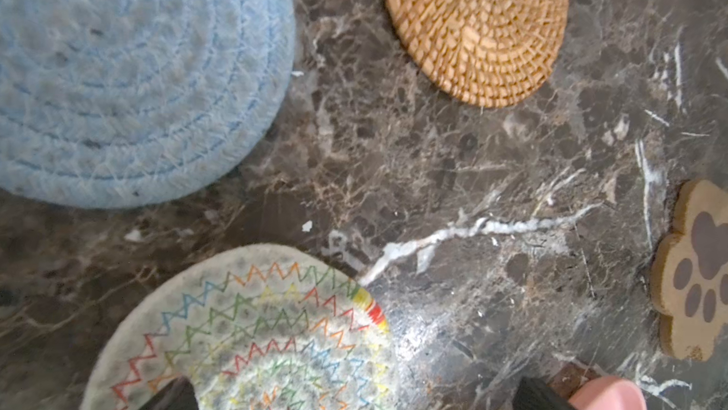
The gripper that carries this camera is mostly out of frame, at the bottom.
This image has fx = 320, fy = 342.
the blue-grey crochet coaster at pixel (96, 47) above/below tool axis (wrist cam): 8.6 cm up
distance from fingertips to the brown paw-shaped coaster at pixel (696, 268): 27.9 cm
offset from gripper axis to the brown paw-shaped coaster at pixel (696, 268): 24.3 cm to the right, 4.9 cm down
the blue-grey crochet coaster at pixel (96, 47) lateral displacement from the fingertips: 7.1 cm to the left
